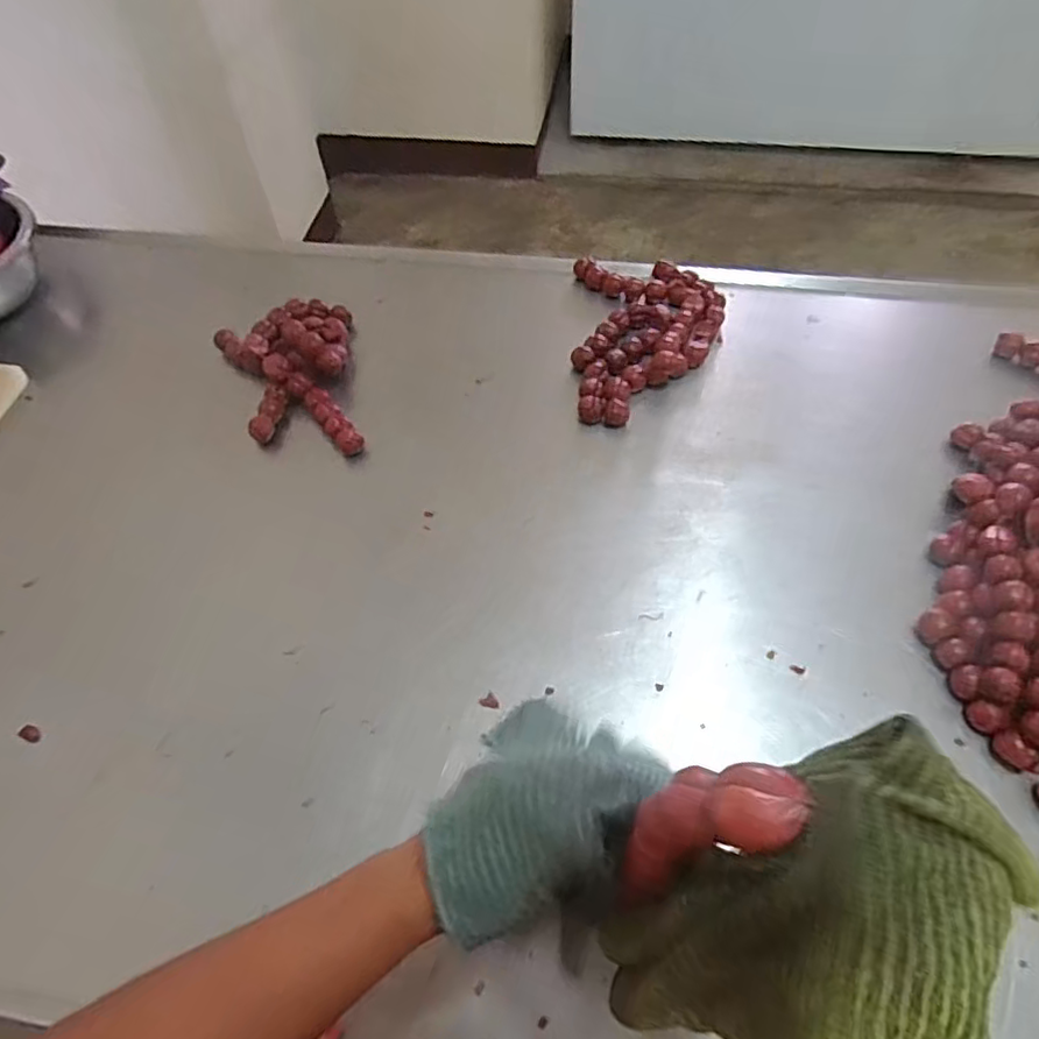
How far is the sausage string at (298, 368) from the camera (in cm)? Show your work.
Endpoints: (342, 305), (342, 456)
True size ≈ 21.1 cm
Apparent size = 456 − 305 = 151 px
Focal length ≈ 690 px
Depth = focal length × true size ÷ apparent size = 690 × 21.1 ÷ 151 = 96.4 cm
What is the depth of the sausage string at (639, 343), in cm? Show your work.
Endpoints: (591, 259), (591, 426)
True size ≈ 24.2 cm
Apparent size = 426 − 259 = 167 px
Depth = focal length × true size ÷ apparent size = 690 × 24.2 ÷ 167 = 100.0 cm
